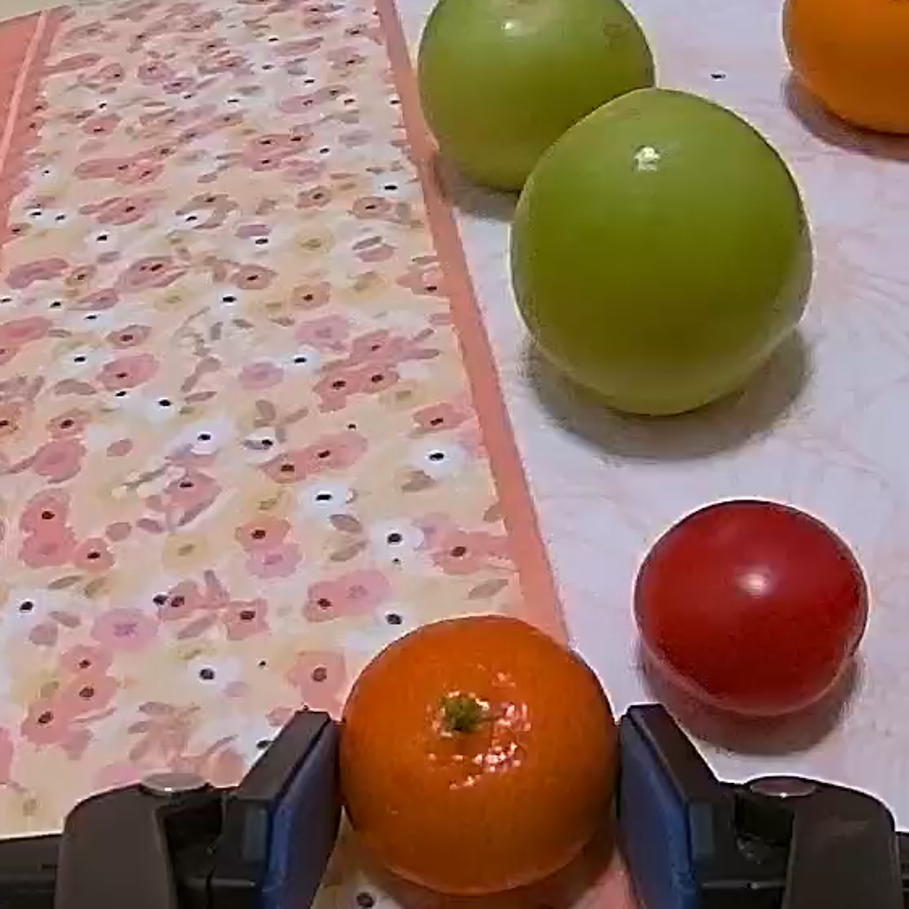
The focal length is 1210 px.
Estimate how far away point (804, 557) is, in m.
0.165
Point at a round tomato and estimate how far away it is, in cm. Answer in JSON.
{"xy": [751, 607], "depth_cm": 16.2}
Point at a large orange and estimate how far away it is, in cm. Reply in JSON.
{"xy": [900, 33], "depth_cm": 24.9}
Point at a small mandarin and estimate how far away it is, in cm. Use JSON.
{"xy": [479, 752], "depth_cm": 13.9}
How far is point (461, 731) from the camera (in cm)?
14.0
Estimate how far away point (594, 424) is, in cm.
21.8
